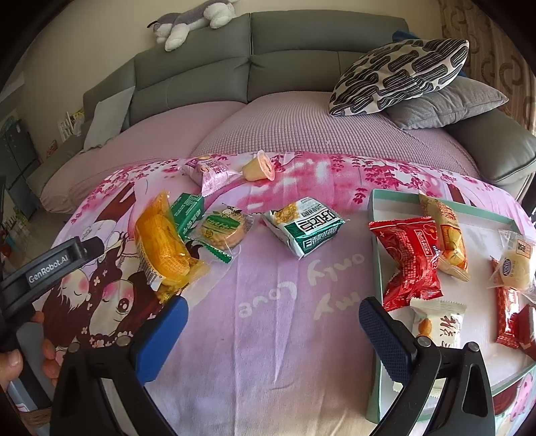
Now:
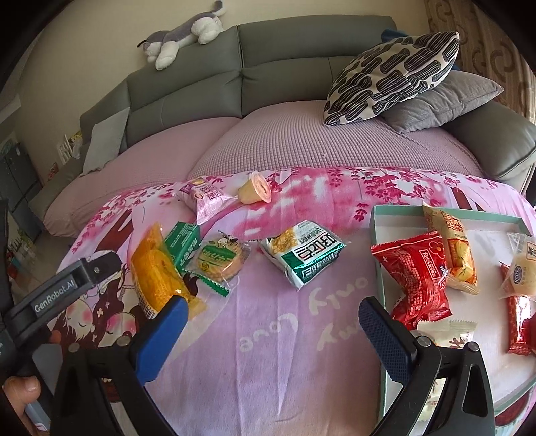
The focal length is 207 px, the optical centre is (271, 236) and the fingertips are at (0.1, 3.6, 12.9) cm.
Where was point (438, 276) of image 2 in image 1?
[431, 254]
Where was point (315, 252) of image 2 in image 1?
[316, 225]
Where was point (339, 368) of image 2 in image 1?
[335, 338]
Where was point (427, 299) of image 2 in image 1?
[420, 274]
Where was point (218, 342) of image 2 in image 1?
[218, 308]
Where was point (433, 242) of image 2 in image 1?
[427, 225]
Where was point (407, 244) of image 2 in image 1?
[402, 224]
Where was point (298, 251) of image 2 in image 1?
[300, 223]
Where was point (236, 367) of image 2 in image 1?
[234, 333]
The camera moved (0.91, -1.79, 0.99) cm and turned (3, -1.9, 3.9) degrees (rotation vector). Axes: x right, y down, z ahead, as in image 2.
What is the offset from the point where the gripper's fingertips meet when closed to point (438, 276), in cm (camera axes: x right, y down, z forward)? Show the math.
Match in image 1: (431, 254)
Lens distortion: too large to triangulate
Depth ≈ 11.6 cm
Right of the camera ≈ 12.6 cm
Down from the camera ≈ 3.0 cm
From the fingertips = (right, down, depth) − fingertips = (12.6, 3.0, 11.6) − (0.1, 3.6, 12.9) = (12.5, -0.6, -1.3) cm
Would closing now pinch that exact spot? no
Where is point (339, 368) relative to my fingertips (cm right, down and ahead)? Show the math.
Match in image 1: (335, 338)
Lens distortion: too large to triangulate
Depth ≈ 13.1 cm
Right of the camera ≈ 5.3 cm
Down from the camera ≈ 10.3 cm
From the fingertips = (right, down, depth) − fingertips = (5.3, 10.3, 13.1) − (0.1, 3.6, 12.9) = (5.2, 6.7, 0.2) cm
Would closing now pinch that exact spot? no
